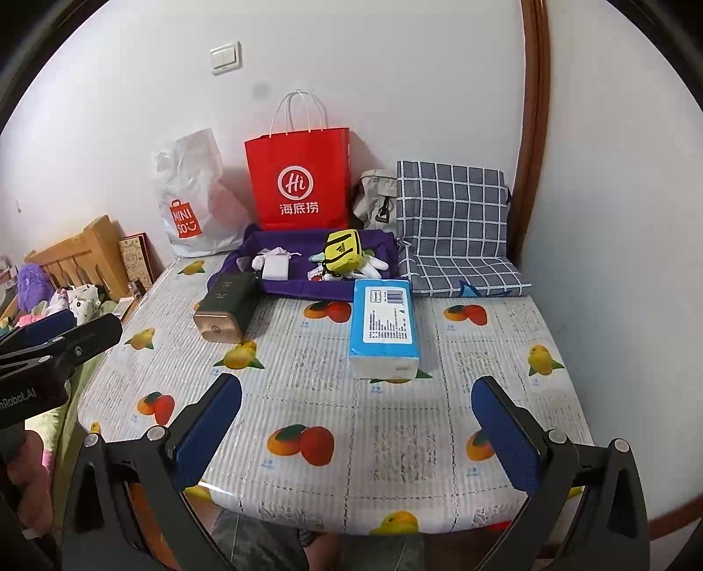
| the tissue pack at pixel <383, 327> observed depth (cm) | 36.4 |
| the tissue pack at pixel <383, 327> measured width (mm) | 88 |
